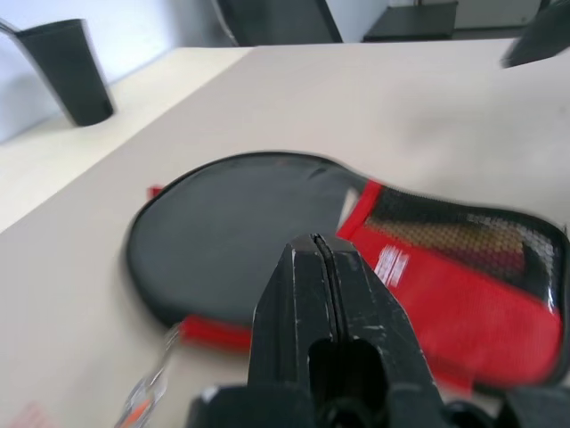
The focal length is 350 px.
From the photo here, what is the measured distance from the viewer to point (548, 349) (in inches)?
5.89

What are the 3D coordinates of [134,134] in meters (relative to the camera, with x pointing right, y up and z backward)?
(-0.191, 0.106, -0.445)

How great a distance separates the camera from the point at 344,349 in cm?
6.0

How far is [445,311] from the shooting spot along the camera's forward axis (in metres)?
0.169

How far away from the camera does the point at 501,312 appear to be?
165 mm

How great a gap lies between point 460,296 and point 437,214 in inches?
2.64

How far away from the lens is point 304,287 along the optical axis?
0.220 ft

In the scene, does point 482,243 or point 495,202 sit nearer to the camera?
point 482,243

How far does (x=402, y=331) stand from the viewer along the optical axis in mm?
62

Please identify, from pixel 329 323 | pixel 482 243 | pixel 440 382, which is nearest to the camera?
pixel 329 323

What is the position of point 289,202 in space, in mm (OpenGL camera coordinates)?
(5, 11, -273)

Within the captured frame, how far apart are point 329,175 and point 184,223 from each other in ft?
0.402

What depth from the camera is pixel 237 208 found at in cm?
27.7

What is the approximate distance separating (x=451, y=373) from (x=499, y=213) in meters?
0.114

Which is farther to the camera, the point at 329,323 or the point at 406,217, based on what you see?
the point at 406,217

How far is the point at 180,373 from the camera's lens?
0.187m

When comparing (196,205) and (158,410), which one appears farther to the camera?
(196,205)

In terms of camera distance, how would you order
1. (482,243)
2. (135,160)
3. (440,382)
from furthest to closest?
(135,160)
(482,243)
(440,382)

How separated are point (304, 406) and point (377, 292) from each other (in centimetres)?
2.7

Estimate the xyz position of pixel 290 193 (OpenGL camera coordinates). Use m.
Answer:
(0.005, 0.018, -0.282)

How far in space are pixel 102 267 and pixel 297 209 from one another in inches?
5.98

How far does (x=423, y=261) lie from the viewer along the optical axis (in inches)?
7.62

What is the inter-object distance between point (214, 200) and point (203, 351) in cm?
13.0
